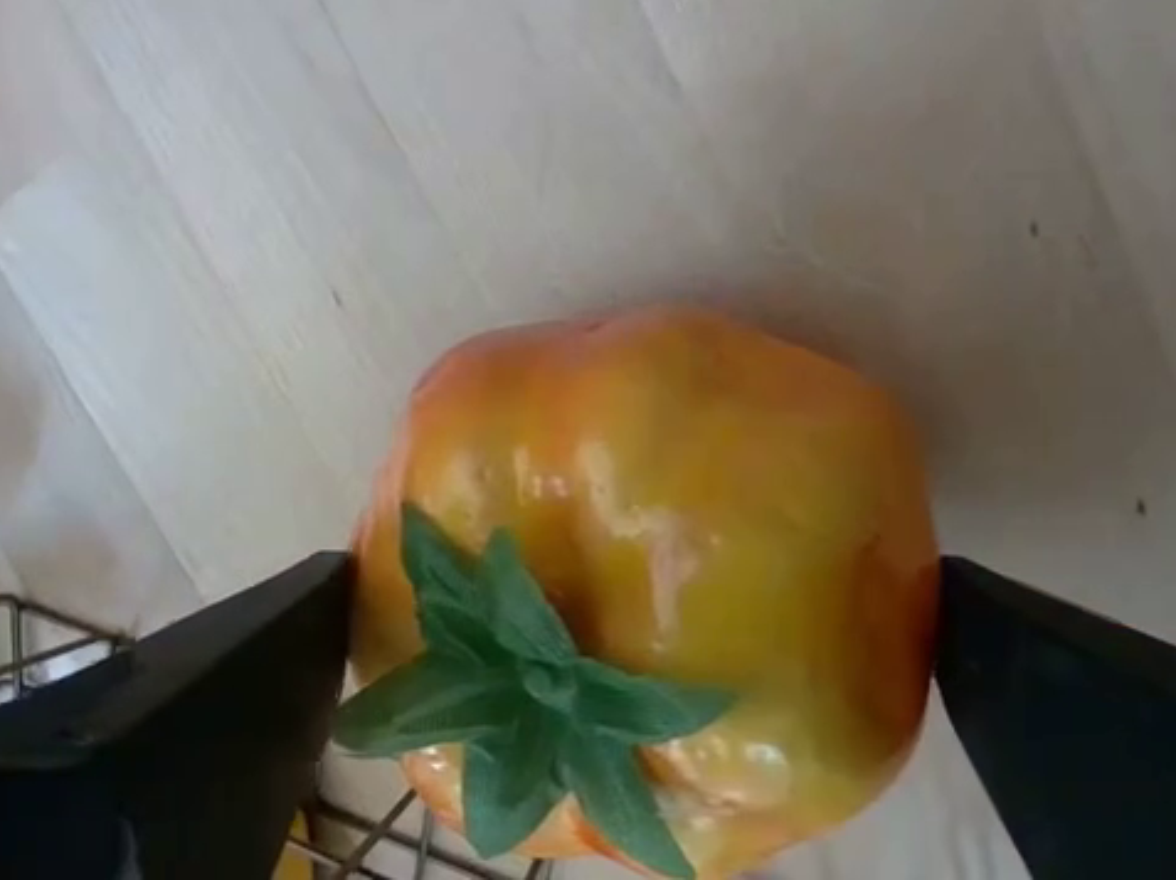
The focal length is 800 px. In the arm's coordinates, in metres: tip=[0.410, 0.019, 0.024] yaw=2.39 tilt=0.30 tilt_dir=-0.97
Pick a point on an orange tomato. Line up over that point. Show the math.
Orange tomato: pixel (649, 573)
Spot straight below the gripper: (650, 582)
Offset right in the image: about 0.005 m
Offset up in the image: about 0.013 m
Image right, in the arm's axes = (cos(yaw), sin(yaw)) = (cos(2.39), sin(2.39)) = (-0.731, 0.683)
Image up, in the arm's axes = (-sin(yaw), cos(yaw)) = (-0.683, -0.731)
Move = offset right * image right + offset up * image up = 0.005 * (-0.731, 0.683) + 0.013 * (-0.683, -0.731) = (-0.013, -0.006) m
Goal = tip + move = (0.410, 0.019) + (-0.013, -0.006) = (0.397, 0.013) m
Distance to move = sqrt((-0.013)^2 + (-0.006)^2) = 0.014 m
Lined up to begin with (within 0.02 m)? 0.014 < 0.02, so yes
